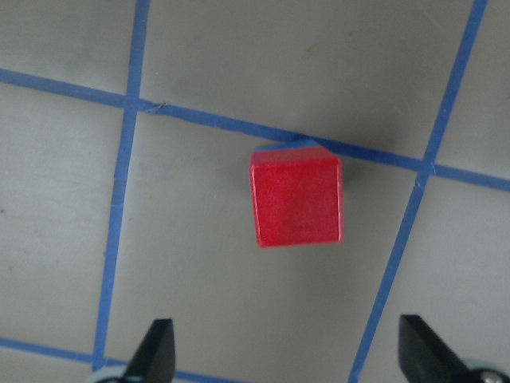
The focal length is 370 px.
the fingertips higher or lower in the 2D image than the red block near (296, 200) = lower
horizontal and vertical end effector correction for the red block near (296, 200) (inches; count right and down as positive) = (0.4, -1.9)
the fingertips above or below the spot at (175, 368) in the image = above
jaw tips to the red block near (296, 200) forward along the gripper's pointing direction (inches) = 1.8
